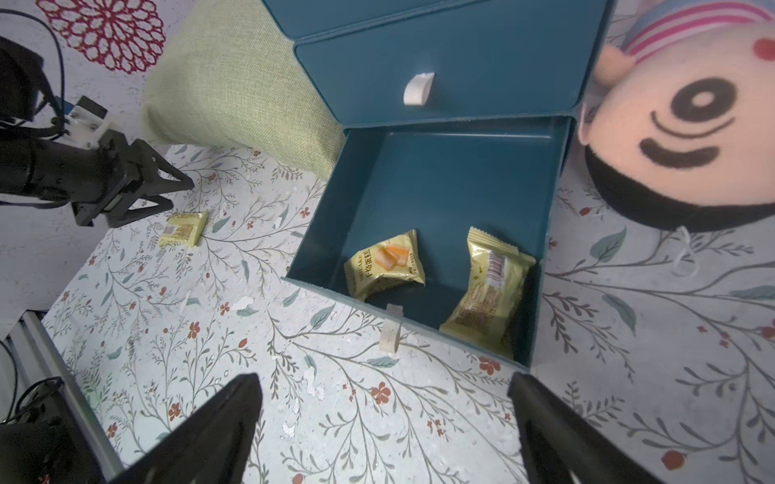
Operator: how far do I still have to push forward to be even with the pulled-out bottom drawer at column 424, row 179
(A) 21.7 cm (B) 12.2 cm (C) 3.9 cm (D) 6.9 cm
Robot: (A)
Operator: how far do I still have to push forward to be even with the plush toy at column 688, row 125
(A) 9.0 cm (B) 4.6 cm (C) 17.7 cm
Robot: (A)
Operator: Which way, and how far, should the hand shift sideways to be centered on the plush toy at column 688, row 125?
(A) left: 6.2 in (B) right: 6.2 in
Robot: (B)
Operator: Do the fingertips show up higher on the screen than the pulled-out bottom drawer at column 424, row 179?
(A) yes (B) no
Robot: (B)
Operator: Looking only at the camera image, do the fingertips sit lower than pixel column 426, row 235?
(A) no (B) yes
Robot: (B)
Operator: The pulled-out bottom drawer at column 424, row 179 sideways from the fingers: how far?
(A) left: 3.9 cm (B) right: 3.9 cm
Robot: (B)
